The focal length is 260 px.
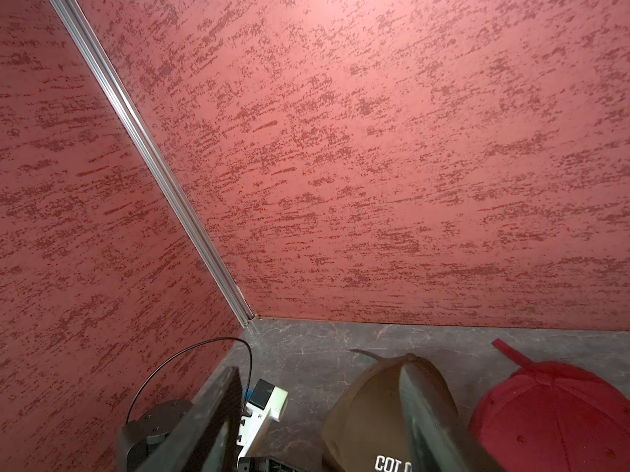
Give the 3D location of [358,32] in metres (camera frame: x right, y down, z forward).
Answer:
(0.062, -0.267, 0.367)

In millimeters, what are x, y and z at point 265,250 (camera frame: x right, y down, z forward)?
(-128, 34, 698)

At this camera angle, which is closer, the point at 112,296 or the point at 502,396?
the point at 502,396

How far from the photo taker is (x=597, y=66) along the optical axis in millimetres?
289

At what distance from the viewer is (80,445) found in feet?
1.753

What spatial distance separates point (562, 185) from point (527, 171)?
0.047 meters

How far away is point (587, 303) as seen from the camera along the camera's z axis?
418 mm

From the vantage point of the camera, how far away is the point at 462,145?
1.255ft

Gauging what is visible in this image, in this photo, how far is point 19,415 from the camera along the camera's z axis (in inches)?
18.61

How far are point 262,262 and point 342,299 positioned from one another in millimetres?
238

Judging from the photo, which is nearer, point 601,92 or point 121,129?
point 601,92

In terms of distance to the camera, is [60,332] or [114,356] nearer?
[60,332]

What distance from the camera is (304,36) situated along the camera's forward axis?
400 millimetres

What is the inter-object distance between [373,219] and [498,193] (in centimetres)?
20.2

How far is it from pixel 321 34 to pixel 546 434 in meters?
0.530

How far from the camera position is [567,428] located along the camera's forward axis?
0.862 feet

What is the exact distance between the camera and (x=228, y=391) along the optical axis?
82 mm
